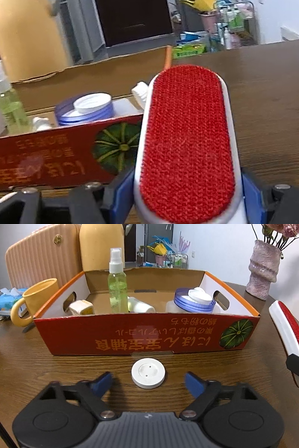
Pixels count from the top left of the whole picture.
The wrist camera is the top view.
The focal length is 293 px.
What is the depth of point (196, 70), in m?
0.188
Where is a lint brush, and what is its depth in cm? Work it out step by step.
Location: (187, 146)
Endpoints: (135, 173), (238, 160)
Size in pixels = √((238 − 135)² + (173 − 160)²) = 104 px
Real size ≈ 4.8 cm
Depth = focal length × real size / size in pixels = 293 × 4.8 / 104 = 13.5 cm
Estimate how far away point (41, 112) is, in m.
0.477
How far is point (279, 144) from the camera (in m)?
0.284
